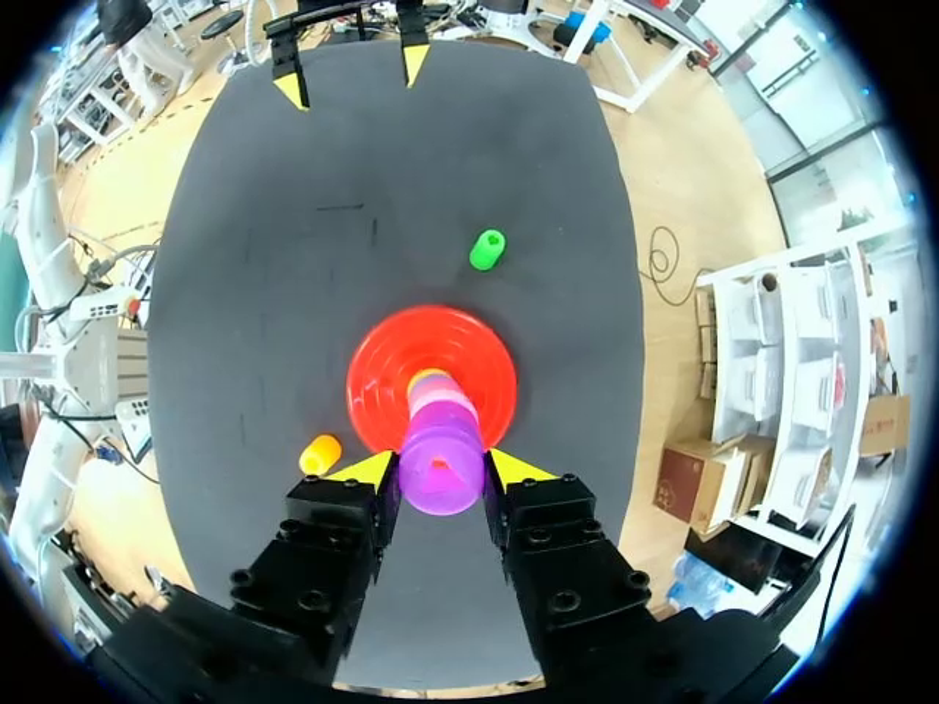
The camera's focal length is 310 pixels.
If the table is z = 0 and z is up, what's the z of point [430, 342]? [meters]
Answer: It's 0.022 m up.
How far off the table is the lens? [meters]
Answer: The camera is at 0.319 m.
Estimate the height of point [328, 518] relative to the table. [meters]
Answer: Its height is 0.242 m.
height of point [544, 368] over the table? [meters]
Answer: It's 0.000 m up.
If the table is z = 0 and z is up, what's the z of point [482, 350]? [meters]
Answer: Its height is 0.021 m.
